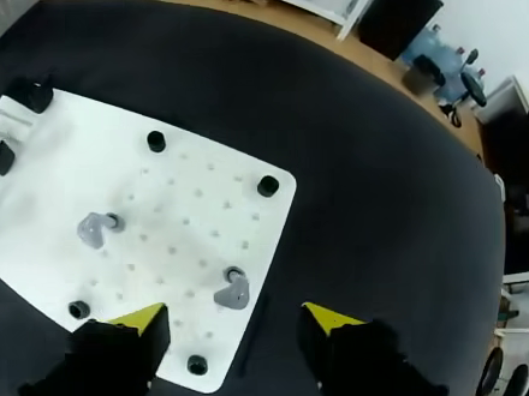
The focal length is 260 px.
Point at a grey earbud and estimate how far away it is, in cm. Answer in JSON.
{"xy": [231, 289], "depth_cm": 12.1}
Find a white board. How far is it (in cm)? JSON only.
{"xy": [179, 214], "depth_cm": 15.7}
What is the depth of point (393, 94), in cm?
23.8
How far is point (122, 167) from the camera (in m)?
0.156
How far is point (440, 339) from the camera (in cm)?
17.8
